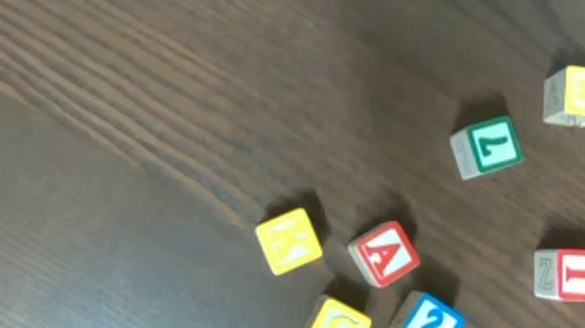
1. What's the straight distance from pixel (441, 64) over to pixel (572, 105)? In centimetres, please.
They're about 8.6 cm apart.
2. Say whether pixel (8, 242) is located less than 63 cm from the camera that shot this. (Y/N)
Y.
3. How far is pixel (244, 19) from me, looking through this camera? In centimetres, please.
Somewhere near 39.6 cm.
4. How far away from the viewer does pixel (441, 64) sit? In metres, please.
It's roughly 0.401 m from the lens.
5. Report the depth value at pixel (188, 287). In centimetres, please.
Depth: 36.8 cm.
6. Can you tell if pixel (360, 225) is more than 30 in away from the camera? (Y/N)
N.
